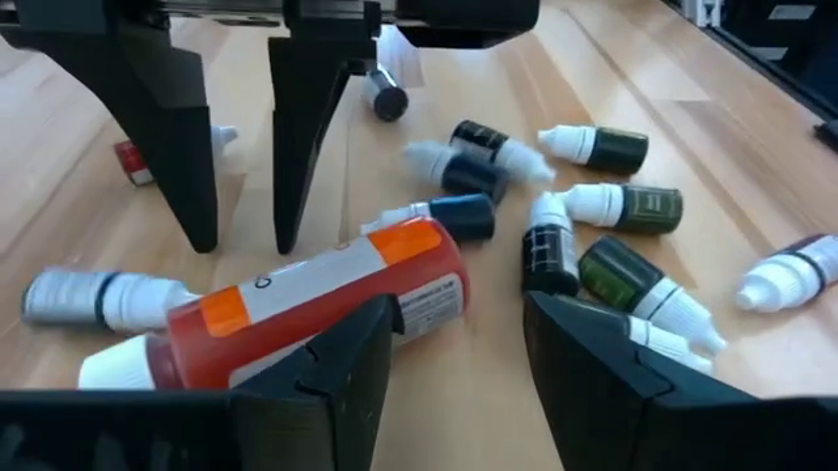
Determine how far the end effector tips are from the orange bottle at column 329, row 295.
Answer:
approx. 0.034 m
